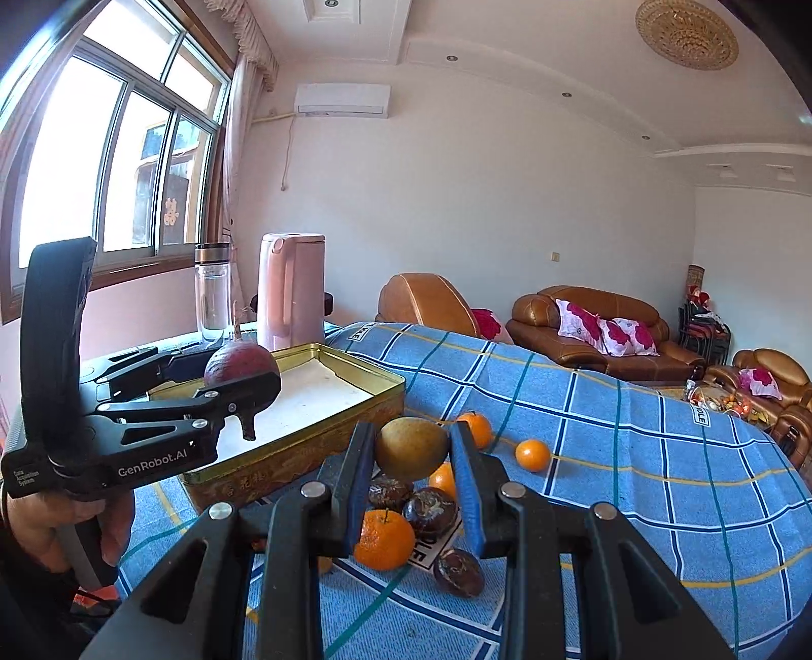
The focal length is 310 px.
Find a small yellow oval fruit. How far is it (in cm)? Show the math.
Pixel: (410, 448)
Edge pixels: (402, 480), (419, 418)
Size in the image = sqrt((419 - 402)^2 + (480 - 418)^2) = 64 px
True size: about 2.4 cm
Depth = focal length * true size / size in the image = 310 * 2.4 / 64 = 11.6 cm
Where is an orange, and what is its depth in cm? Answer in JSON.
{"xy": [384, 546], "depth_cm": 17.4}
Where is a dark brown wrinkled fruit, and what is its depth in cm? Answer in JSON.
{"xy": [458, 573], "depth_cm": 15.5}
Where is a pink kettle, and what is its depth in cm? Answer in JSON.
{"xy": [292, 260], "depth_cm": 47.2}
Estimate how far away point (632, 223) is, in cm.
264.0
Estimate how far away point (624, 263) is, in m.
2.759
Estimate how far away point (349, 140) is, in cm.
215.0
